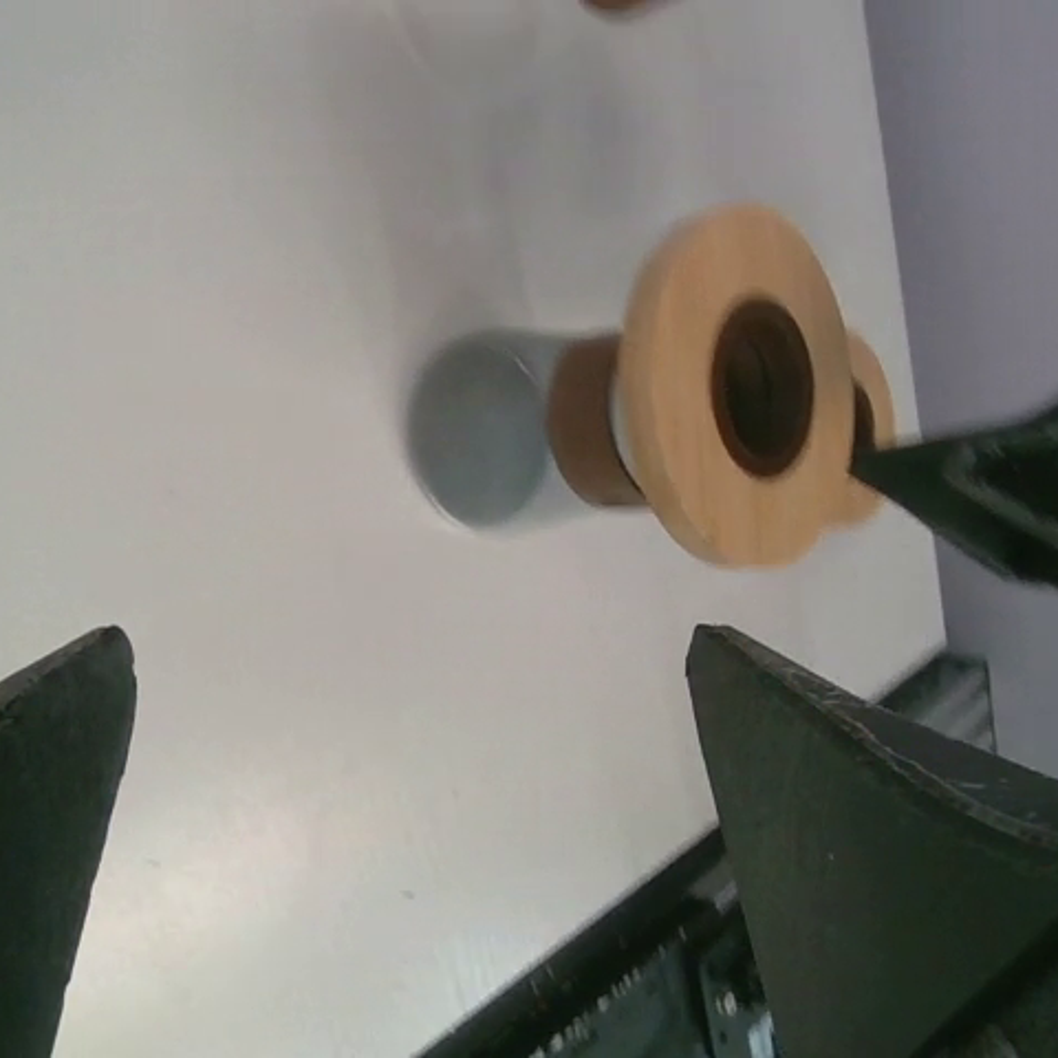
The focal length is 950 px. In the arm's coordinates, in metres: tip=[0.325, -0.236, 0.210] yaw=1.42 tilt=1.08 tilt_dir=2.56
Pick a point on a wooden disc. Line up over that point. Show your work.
Wooden disc: pixel (730, 353)
Spot straight below the gripper: (37, 611)
Gap right in the image ≈ 0.176 m
Gap up in the image ≈ 0.083 m
Image right, in the arm's axes = (cos(yaw), sin(yaw)) = (cos(1.42), sin(1.42)) = (0.150, 0.989)
Image up, in the arm's axes = (-sin(yaw), cos(yaw)) = (-0.989, 0.150)
Move = gap right × image right + gap up × image up = 0.176 × (0.150, 0.989) + 0.083 × (-0.989, 0.150) = (-0.056, 0.187) m
Target = tip + move = (0.325, -0.236) + (-0.056, 0.187) = (0.269, -0.049) m
Distance to move = √((-0.056)² + 0.187²) = 0.195 m
Lined up already (within 0.02 m)? 0.195 ≥ 0.02, so no
